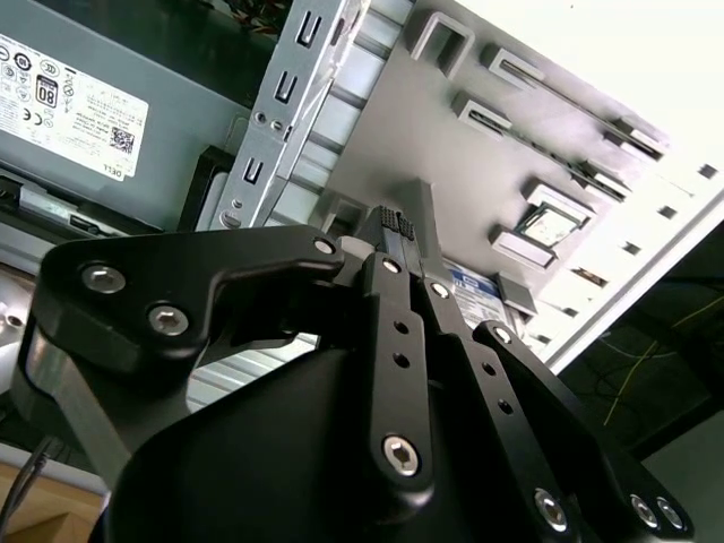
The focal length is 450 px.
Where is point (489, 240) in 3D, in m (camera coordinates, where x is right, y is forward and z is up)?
(0.110, 0.382, 0.025)

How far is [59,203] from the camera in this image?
0.687ft

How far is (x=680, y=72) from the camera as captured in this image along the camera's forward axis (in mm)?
312

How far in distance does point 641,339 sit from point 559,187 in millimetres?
1366

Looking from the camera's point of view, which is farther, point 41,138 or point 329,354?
point 41,138

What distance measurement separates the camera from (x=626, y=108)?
0.32 m

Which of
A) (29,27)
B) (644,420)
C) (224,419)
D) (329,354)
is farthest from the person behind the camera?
(644,420)

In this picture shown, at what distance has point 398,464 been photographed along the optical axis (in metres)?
0.06

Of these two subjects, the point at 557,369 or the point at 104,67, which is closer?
the point at 104,67

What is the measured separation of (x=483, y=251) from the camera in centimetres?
39.1

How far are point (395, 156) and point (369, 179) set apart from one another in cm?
2.8

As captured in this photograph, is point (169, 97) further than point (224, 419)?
Yes

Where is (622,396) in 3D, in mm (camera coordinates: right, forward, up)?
(944, 1598, -458)

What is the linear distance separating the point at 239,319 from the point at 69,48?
159 millimetres

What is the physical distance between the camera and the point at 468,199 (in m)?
0.37

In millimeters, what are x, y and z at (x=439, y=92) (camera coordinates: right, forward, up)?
(57, 325, 129)

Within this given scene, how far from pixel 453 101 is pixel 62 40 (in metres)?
0.24

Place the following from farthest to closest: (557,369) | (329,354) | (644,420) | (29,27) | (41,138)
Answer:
(644,420), (557,369), (41,138), (29,27), (329,354)

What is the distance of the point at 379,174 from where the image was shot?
0.36 m

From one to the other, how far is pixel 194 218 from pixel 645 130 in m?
0.32

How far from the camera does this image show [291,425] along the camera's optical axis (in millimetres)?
69

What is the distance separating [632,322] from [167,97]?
5.082 feet

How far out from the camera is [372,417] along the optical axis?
6.8 cm
